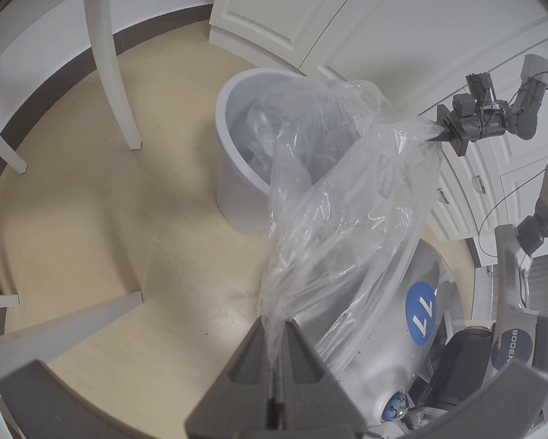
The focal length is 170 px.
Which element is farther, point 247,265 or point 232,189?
point 247,265

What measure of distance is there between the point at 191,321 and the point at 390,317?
1.143ft

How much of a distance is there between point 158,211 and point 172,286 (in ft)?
0.511

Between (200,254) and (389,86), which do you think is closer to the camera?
(200,254)

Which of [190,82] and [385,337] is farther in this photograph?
[190,82]

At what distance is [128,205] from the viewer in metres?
0.298

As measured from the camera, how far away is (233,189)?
228 mm

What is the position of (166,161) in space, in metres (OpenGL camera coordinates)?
(-0.246, 0.134, -0.350)

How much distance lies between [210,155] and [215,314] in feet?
1.190

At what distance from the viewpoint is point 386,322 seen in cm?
17.9

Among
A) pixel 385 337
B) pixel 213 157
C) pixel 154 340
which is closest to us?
pixel 385 337

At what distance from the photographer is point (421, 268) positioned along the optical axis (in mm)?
233

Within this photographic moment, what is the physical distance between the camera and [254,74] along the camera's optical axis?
7.58 inches

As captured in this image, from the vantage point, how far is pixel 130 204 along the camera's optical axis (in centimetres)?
30.0

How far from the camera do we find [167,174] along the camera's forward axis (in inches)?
13.61

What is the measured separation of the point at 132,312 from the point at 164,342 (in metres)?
0.087

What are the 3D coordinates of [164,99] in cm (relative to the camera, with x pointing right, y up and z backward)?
(-30.5, 34.0, -38.0)

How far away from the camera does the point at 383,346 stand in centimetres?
16.4

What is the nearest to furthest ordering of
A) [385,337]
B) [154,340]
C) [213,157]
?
[385,337] < [154,340] < [213,157]

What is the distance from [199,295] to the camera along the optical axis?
1.036 feet

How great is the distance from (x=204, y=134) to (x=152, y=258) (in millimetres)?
317

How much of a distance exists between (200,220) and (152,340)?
0.270 meters

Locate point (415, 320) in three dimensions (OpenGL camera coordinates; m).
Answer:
(0.205, -0.143, -0.183)
